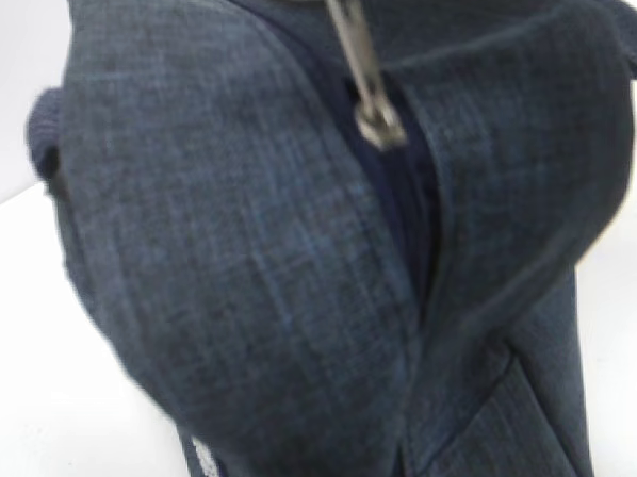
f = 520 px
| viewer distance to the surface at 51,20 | 17.8 inches |
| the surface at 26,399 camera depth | 12.6 inches |
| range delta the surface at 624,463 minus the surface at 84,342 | -4.7 inches |
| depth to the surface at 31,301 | 14.9 inches |
